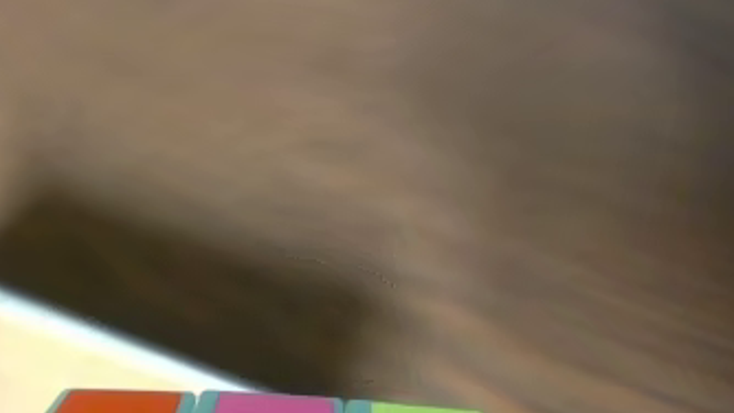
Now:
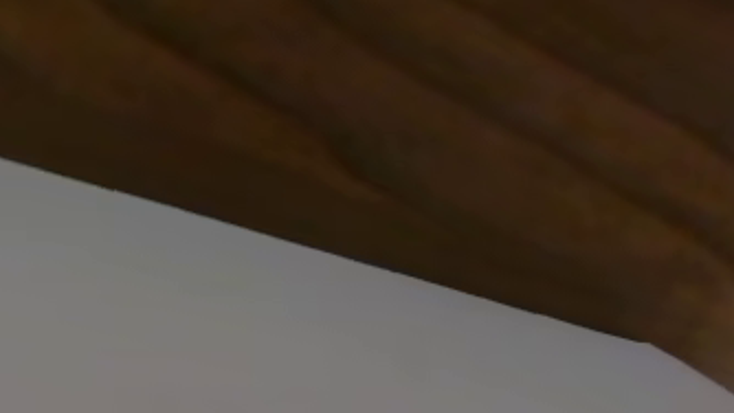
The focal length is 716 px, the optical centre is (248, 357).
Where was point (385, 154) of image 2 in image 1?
[255, 329]
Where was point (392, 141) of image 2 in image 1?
[258, 324]
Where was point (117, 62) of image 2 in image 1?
[154, 287]
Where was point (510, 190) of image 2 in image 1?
[308, 346]
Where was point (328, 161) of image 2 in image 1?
[232, 330]
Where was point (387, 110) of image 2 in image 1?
[256, 312]
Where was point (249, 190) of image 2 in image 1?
[199, 339]
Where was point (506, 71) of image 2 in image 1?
[304, 300]
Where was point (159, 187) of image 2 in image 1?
[164, 335]
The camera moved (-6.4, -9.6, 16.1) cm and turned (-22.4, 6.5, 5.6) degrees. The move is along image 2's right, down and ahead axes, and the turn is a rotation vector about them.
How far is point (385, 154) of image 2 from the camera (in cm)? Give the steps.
In image 1: (255, 329)
Lens distortion: small
Corrected for the turn = (255, 329) rotated by (22.4, -6.5, -5.6) degrees = (151, 31)
Parallax in x = 151 - 385 = -234 px
Pixels from centre = 151 - 248 = -97 px
Depth = (focal length * move right - pixels from centre * move ahead) / parallax = (716 * (-6.4) - (-97) * 16.1) / (-234) = (-4582.4 - (-1561.7)) / (-234) = -3020.7 / (-234) = 12.9 cm
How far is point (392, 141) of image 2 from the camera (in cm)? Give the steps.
In image 1: (258, 324)
Lens distortion: small
Corrected for the turn = (258, 324) rotated by (22.4, -6.5, -5.6) degrees = (154, 25)
Parallax in x = 154 - 392 = -238 px
Pixels from centre = 154 - 248 = -94 px
Depth = (focal length * move right - pixels from centre * move ahead) / parallax = (716 * (-6.4) - (-94) * 16.1) / (-238) = (-4582.4 - (-1513.4)) / (-238) = -3069 / (-238) = 12.9 cm
